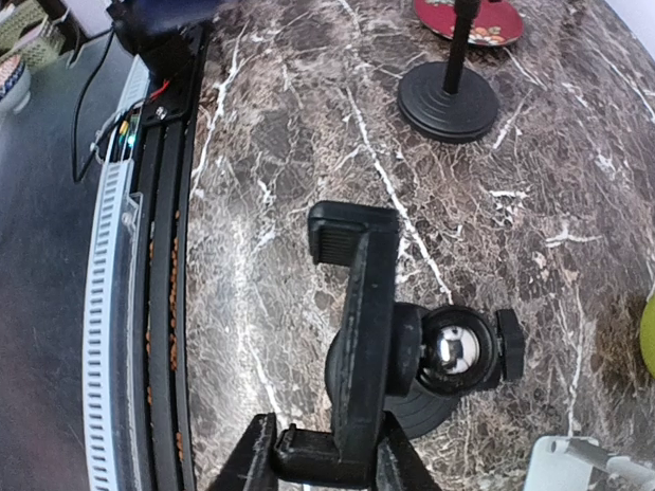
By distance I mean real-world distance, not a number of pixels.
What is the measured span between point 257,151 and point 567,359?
362 mm

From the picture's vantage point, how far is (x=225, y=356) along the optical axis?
0.296m

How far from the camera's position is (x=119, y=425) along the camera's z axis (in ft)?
0.912

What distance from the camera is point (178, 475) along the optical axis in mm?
263

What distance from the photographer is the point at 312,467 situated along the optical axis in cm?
6.7

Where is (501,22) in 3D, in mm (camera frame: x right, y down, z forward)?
(241, -307, 397)

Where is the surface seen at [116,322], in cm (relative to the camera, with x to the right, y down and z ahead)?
(-20.9, 7.7, 31.4)

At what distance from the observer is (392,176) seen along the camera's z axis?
339 mm

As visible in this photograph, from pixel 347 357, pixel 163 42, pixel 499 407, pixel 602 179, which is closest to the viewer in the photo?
pixel 347 357

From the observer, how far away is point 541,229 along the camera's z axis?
0.304 meters

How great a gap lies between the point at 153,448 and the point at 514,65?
0.584 metres

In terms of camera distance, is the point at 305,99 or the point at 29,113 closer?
the point at 305,99

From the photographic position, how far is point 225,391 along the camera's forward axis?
0.286m

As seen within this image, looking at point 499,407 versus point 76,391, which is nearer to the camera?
point 499,407

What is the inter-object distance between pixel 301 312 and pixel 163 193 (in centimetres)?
20.0

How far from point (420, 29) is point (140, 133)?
0.388 metres

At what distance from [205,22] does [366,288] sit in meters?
0.562

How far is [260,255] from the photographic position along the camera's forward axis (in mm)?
325

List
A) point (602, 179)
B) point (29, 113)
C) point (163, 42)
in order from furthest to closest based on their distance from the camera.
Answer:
point (29, 113)
point (163, 42)
point (602, 179)

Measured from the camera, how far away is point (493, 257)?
0.301 m

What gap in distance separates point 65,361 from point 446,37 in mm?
596

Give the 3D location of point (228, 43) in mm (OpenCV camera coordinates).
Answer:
(-139, -283, 443)

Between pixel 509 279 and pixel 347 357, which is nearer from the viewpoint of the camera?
pixel 347 357
